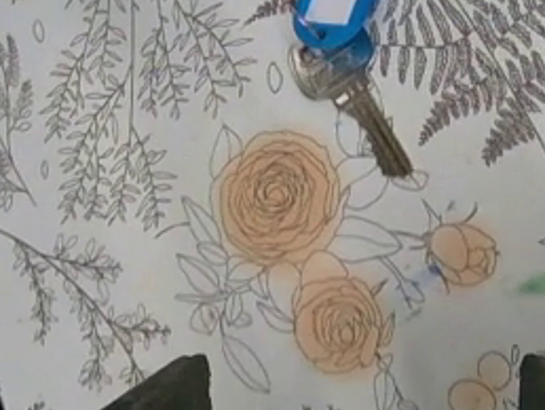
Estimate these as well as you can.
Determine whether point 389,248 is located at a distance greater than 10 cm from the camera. yes
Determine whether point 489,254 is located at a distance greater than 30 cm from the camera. no
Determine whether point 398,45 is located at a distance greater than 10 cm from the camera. yes
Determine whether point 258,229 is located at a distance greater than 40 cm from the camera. no
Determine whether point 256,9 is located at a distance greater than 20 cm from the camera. yes
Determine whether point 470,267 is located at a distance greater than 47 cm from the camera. no
